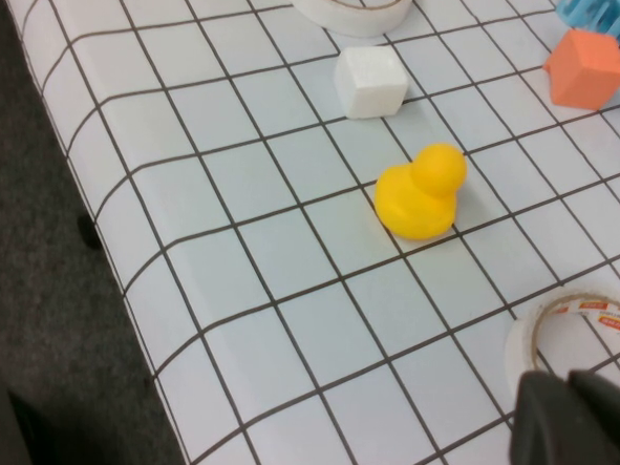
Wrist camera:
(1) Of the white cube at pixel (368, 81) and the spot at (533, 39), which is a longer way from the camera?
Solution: spot at (533, 39)
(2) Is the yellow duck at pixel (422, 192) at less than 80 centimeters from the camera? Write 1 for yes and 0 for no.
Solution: 1
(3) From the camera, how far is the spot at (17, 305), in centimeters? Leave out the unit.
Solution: 94.9
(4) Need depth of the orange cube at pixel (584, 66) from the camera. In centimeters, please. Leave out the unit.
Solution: 43.9
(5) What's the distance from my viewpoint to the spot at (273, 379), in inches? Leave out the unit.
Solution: 12.2
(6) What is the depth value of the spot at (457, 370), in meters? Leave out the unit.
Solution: 0.335
